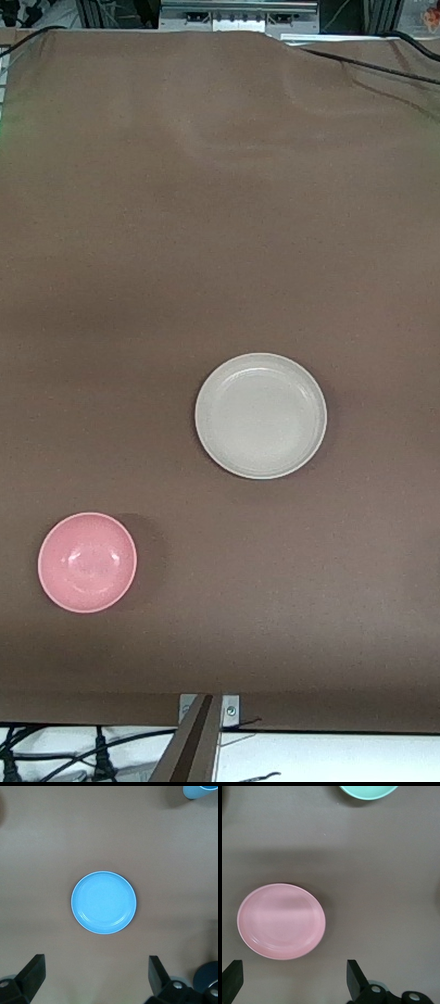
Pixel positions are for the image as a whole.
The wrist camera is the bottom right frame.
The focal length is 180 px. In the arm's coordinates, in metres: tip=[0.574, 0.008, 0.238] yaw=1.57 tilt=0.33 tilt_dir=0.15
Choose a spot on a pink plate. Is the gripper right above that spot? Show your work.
Pink plate: at (281, 920)
Spot straight below the gripper: (295, 880)
Gap right in the image ≈ -0.039 m
Gap up in the image ≈ -0.097 m
Image right, in the arm's axes = (cos(yaw), sin(yaw)) = (cos(1.57), sin(1.57)) = (0.001, 1.000)
Image up, in the arm's axes = (-sin(yaw), cos(yaw)) = (-1.000, 0.001)
Move = gap right * image right + gap up * image up = -0.039 * (0.001, 1.000) + (-0.097) * (-1.000, 0.001) = (0.097, -0.039) m
Goal = tip + move = (0.574, 0.008) + (0.097, -0.039) = (0.671, -0.031) m
Length of the move = sqrt(0.097^2 + (-0.039)^2) = 0.105 m
Lined up (within 0.02 m)? 0.105 >= 0.02, so no
